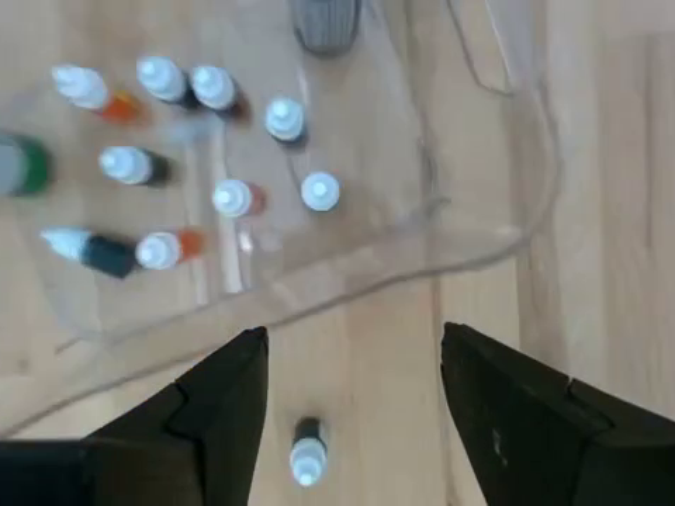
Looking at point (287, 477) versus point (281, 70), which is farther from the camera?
point (287, 477)

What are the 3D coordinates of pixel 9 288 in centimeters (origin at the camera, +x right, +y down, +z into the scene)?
(-18.8, 2.1, 24.7)

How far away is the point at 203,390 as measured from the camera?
71 millimetres

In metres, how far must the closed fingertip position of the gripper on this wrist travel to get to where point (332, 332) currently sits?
0.14

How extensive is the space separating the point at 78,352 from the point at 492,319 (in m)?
0.23

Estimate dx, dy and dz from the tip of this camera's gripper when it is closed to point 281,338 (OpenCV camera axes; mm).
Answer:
(-35, 27, 143)

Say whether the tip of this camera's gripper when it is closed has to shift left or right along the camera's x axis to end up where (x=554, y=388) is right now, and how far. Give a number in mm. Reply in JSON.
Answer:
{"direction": "right", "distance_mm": 31}

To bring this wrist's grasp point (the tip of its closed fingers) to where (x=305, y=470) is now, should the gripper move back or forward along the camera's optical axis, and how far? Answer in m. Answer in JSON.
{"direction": "forward", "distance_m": 0.115}

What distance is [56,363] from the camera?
0.25 meters

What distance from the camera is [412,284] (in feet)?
0.82

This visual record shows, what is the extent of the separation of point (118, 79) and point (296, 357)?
17.9cm

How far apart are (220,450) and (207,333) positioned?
194 mm

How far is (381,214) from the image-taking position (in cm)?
24.6

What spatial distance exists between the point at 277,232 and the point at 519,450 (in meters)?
0.19

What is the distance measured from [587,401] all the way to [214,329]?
0.21 m

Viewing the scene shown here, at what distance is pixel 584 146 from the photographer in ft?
0.80

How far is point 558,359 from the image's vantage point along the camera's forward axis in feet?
0.84

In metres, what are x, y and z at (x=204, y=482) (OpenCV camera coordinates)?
(-0.018, 0.031, 0.060)

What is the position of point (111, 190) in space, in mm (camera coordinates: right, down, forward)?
(-124, -34, 243)

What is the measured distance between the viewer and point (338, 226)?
0.810ft

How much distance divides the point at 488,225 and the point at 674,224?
97 mm

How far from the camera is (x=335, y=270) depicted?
24.9cm

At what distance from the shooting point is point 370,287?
0.822ft
